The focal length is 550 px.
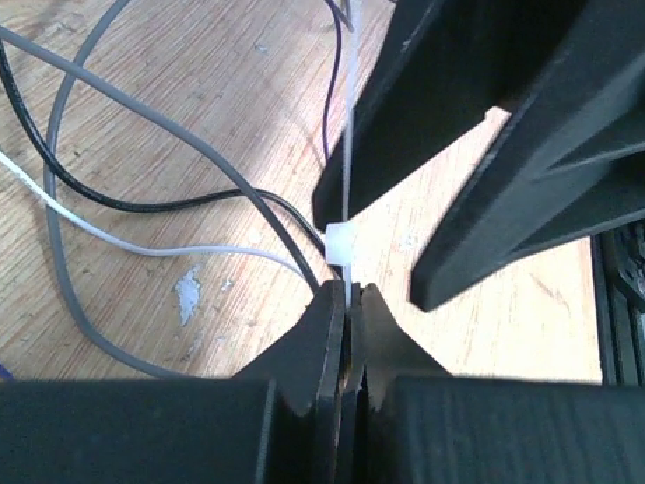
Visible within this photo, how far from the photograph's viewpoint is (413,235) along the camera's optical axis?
257 millimetres

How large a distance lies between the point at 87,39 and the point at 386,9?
211 mm

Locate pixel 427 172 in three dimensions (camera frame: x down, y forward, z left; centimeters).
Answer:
(-3.6, 28.6, -5.5)

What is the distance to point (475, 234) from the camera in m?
0.112

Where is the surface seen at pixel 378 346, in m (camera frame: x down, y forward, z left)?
(0.018, 0.095, -0.010)

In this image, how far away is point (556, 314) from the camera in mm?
320

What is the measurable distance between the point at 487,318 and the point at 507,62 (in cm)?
14.8

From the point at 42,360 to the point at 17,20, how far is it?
0.344 ft

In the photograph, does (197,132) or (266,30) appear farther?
(266,30)

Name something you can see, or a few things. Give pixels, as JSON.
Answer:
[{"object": "white zip tie", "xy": [340, 242]}, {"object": "wires", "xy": [108, 200]}]

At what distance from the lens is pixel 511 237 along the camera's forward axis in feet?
0.405

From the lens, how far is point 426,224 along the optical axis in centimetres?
26.7

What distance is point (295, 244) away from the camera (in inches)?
8.05

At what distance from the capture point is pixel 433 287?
117 mm

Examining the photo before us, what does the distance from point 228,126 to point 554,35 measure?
0.388ft

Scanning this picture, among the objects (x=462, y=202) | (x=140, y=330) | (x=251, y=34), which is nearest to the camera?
(x=462, y=202)

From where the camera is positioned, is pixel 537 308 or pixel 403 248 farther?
pixel 537 308

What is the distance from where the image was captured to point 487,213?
0.357ft
